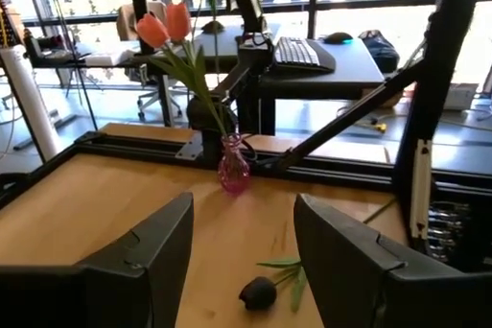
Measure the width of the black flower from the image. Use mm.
Probably around 44 millimetres.
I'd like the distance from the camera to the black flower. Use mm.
Somewhere near 378 millimetres.
